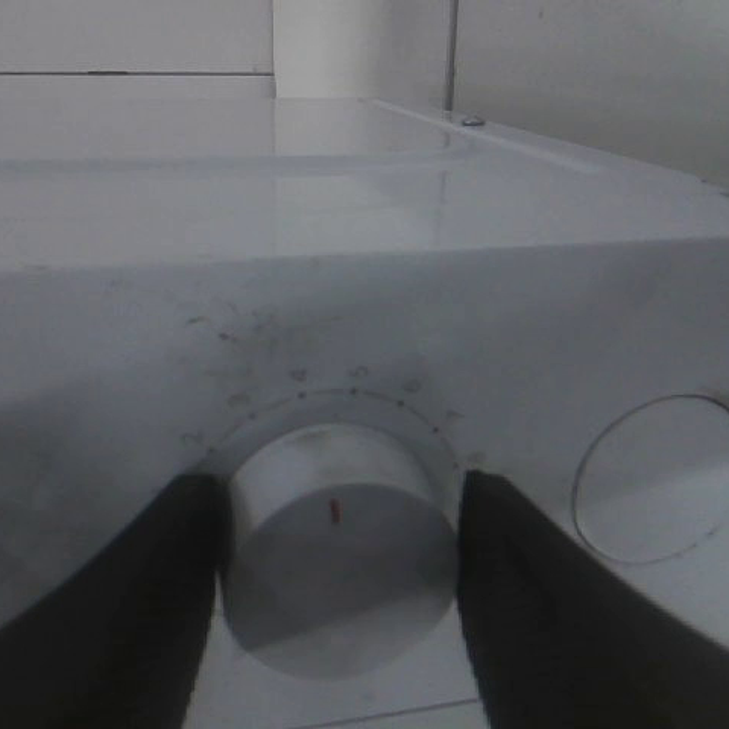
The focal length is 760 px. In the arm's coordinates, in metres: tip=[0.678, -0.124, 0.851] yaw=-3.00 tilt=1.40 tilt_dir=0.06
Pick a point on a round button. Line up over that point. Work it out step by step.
Round button: pixel (658, 479)
Where the gripper would land: (332, 531)
Error right in the picture ≈ -0.008 m, ignoring height (the point only appears right of the landing spot because of the viewpoint)
Error up in the picture ≈ 0.000 m
Picture right, in the arm's axes = (cos(yaw), sin(yaw)) = (cos(-3.00), sin(-3.00)) = (-0.990, -0.141)
Picture up, in the arm's axes = (-sin(yaw), cos(yaw)) = (0.141, -0.990)
Move = error right · picture right + error up · picture up = -0.008 · (-0.990, -0.141) + 0.000 · (0.141, -0.990) = (0.008, 0.001) m
New position = tip + move = (0.678, -0.124) + (0.008, 0.001) = (0.686, -0.123) m
Distance to move = √(0.008² + 0.001²) = 0.008 m
Lined up already (within 0.02 m)? 0.008 < 0.02, so yes
